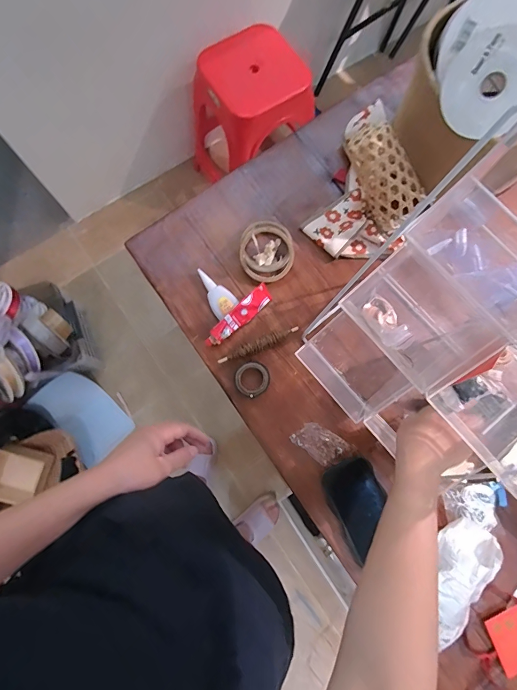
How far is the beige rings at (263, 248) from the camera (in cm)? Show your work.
Edge pixels: (266, 220), (266, 283)
True size ~ 10.5 cm
Size in pixels = 283 - 220 = 63 px
Focal length ~ 370 px
Distance from the camera = focal length * true size / size in pixels = 370 * 10.5 / 63 = 61.7 cm
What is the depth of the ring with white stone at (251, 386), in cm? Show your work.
Edge pixels: (252, 361), (252, 399)
True size ~ 5.9 cm
Size in pixels = 399 - 361 = 38 px
Distance from the camera = focal length * true size / size in pixels = 370 * 5.9 / 38 = 57.4 cm
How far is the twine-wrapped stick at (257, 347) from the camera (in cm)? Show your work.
Edge pixels: (217, 363), (299, 328)
True size ~ 13.9 cm
Size in pixels = sqrt((299 - 217)**2 + (363 - 328)**2) = 89 px
Distance from the camera = focal length * true size / size in pixels = 370 * 13.9 / 89 = 57.8 cm
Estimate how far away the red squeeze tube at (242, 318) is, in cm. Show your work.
Edge pixels: (208, 345), (268, 290)
True size ~ 13.0 cm
Size in pixels = sqrt((268 - 208)**2 + (345 - 290)**2) = 81 px
Distance from the camera = focal length * true size / size in pixels = 370 * 13.0 / 81 = 59.4 cm
